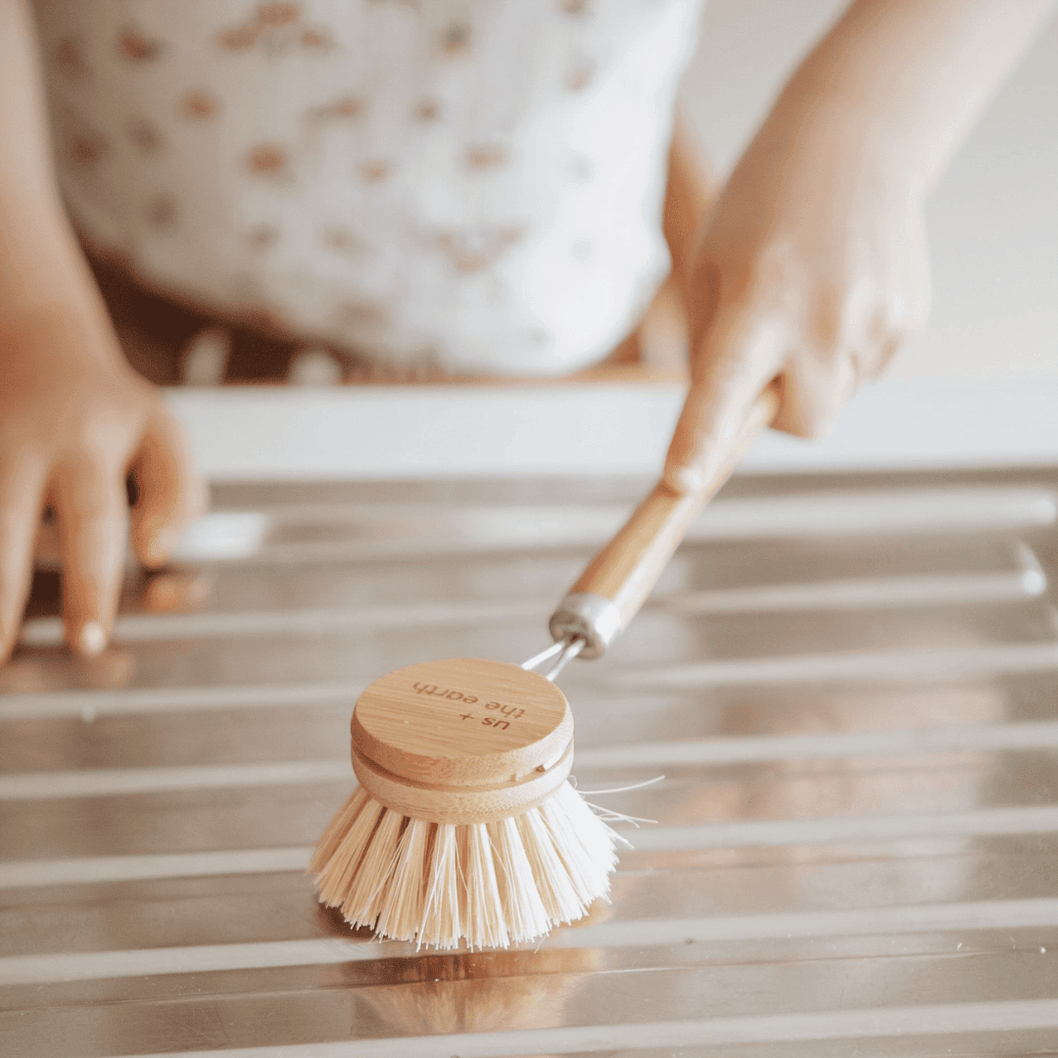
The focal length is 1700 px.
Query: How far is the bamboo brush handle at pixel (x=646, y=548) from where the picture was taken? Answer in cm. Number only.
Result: 45.9
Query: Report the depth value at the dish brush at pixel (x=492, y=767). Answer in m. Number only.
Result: 0.393
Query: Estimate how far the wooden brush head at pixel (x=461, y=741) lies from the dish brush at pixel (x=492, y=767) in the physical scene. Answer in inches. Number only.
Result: 0.4
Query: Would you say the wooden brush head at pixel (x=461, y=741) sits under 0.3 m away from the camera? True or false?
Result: False
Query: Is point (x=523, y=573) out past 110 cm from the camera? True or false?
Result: False
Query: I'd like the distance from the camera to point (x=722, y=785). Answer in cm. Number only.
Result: 46.4
